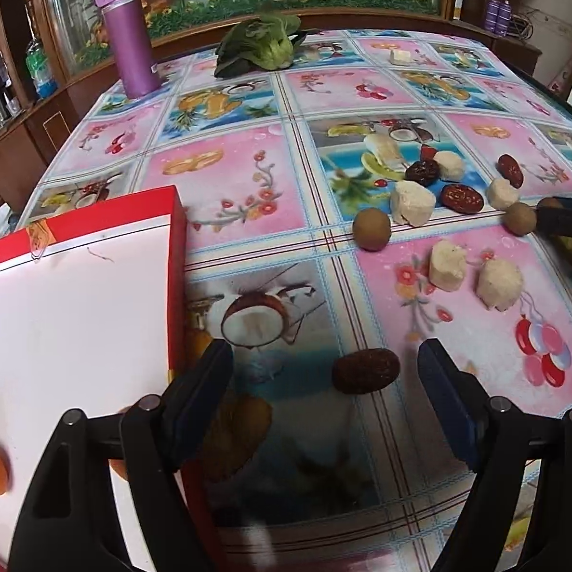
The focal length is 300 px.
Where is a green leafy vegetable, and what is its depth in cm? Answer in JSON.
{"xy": [263, 46], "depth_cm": 29.7}
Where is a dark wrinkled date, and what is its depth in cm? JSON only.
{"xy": [365, 370], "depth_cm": 11.1}
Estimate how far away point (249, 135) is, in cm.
23.1
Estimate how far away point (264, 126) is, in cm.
24.0
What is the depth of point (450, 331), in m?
0.13
